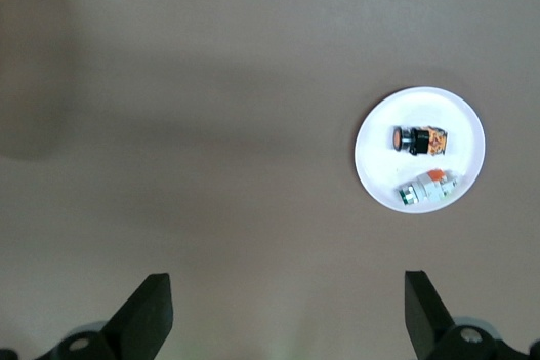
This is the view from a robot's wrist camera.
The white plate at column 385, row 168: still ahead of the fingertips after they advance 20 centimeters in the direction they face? yes
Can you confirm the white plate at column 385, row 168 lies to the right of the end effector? yes
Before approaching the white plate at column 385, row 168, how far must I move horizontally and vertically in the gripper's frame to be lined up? right 11.8 centimeters, then down 3.6 centimeters
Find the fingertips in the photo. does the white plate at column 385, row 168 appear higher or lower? higher
